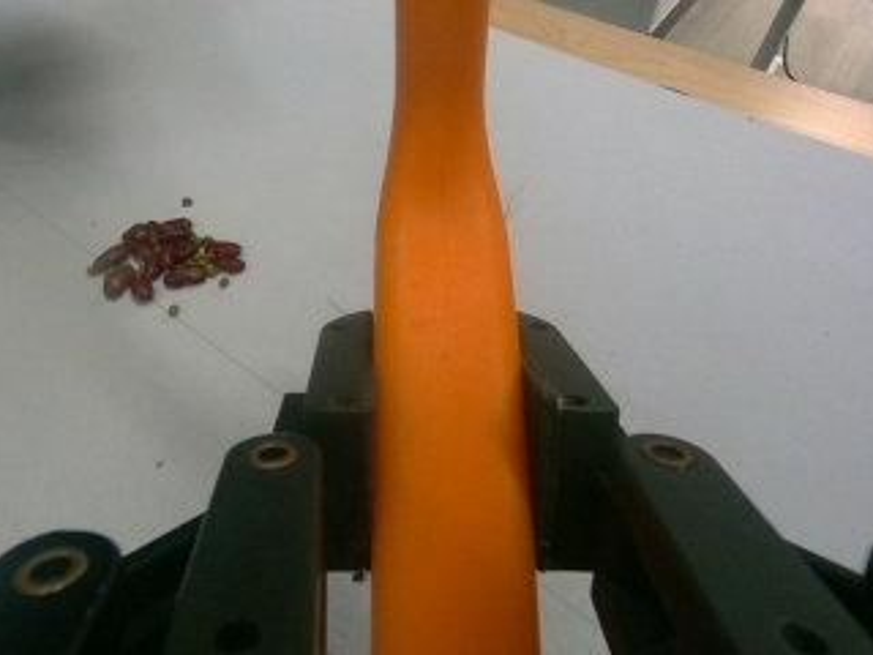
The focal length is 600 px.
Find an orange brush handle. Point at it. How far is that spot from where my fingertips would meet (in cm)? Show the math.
Where the fingertips would meet: pixel (427, 361), depth ≈ 11.2 cm
Orange brush handle: pixel (451, 478), depth ≈ 7.9 cm
Forward = object depth − fingertip depth = 7.9 − 11.2 = -3.3 cm
Right of the fingertips ≈ 0.1 cm
Down from the fingertips ≈ 1.4 cm
Total distance = √(forward² + right² + down²) = √((-3.3)² + 0.1² + 1.4²) = 3.6 cm
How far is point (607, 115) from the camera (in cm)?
33.9
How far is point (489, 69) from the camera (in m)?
0.372
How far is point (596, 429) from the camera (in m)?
0.075
